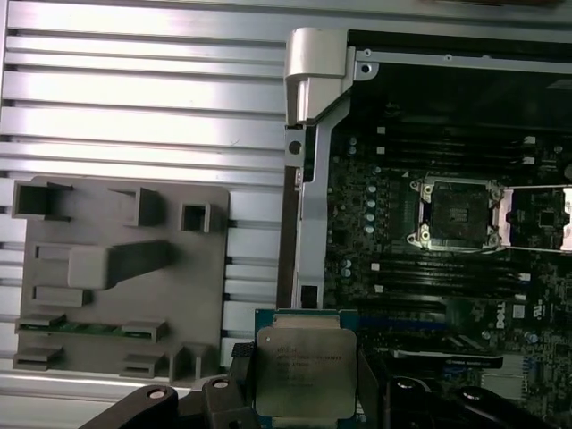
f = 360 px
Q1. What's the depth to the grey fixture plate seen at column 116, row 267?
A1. About 256 millimetres.

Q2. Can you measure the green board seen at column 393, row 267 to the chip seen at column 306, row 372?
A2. About 235 millimetres.

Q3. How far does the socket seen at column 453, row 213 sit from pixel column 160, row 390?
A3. About 336 millimetres.

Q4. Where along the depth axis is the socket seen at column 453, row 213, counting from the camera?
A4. About 361 millimetres.

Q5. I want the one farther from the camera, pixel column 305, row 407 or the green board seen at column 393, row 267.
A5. The green board seen at column 393, row 267.

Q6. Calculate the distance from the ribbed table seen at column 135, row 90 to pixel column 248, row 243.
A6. About 211 millimetres.

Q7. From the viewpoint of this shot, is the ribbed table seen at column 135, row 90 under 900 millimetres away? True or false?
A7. True.

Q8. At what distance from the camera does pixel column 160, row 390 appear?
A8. About 105 millimetres.

